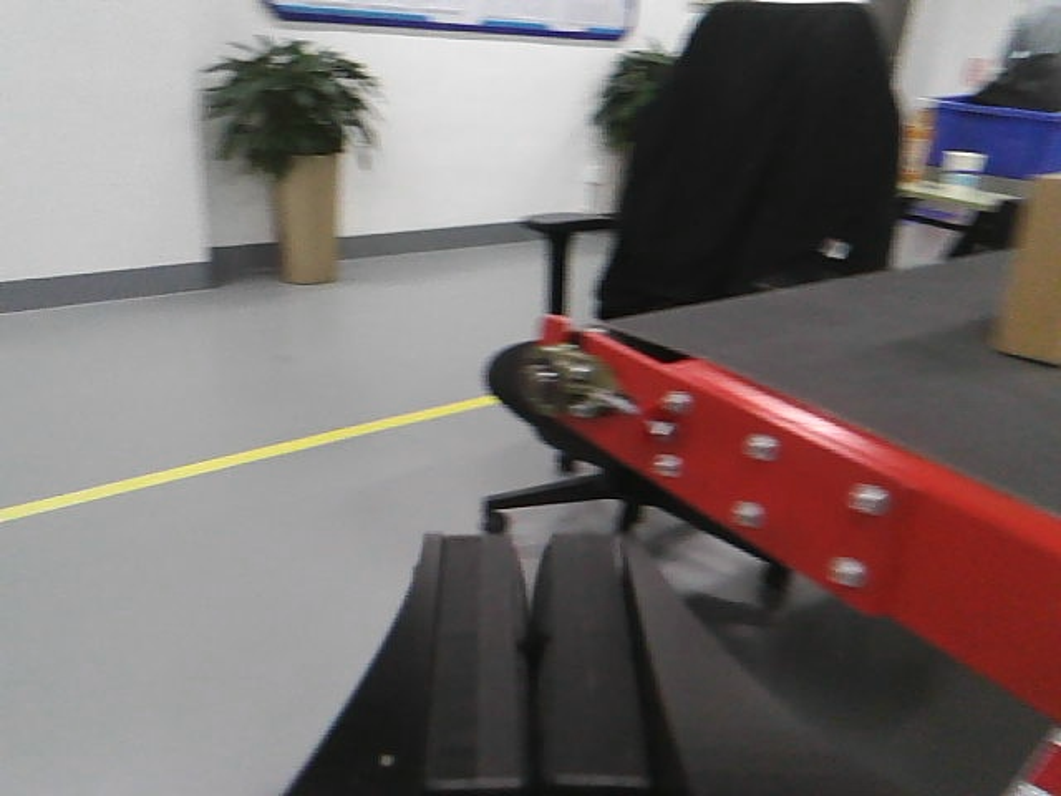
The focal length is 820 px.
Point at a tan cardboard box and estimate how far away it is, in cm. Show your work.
Pixel: (1030, 322)
Edges: (1027, 203), (1027, 357)
Apparent span = 357 - 203 = 154 px
Actual span ≈ 14.6 cm
Distance from the camera = focal length · actual span / apparent span = 820 · 14.6 / 154 = 77.7 cm
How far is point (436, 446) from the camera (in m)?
2.168
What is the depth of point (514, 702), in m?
0.085
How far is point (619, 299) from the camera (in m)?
1.798
